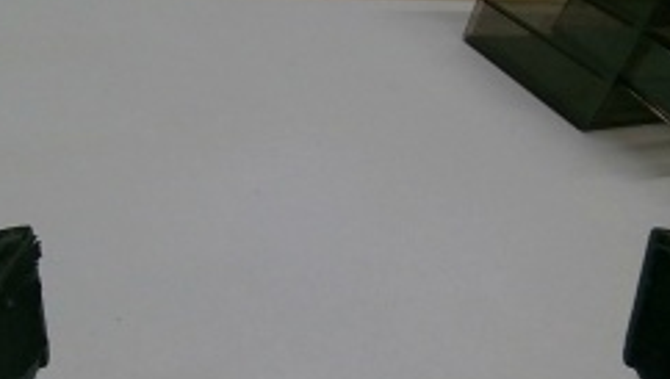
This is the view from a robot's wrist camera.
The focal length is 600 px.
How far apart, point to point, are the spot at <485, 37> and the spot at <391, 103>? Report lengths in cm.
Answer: 12.9 cm
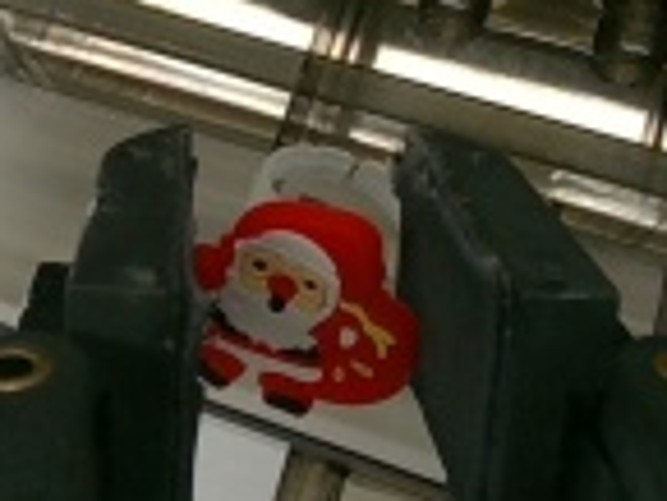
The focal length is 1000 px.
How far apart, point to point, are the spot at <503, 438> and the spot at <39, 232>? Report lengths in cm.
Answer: 16.4 cm
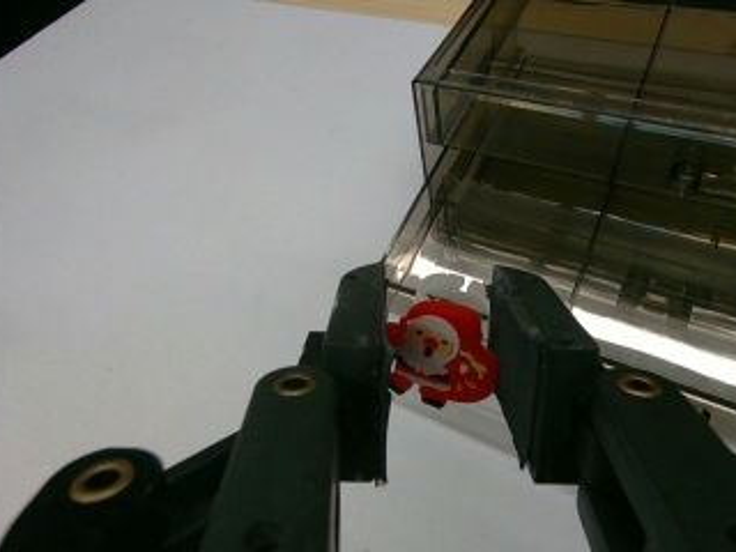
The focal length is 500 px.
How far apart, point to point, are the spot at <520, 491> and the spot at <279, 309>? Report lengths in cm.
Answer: 14.8 cm
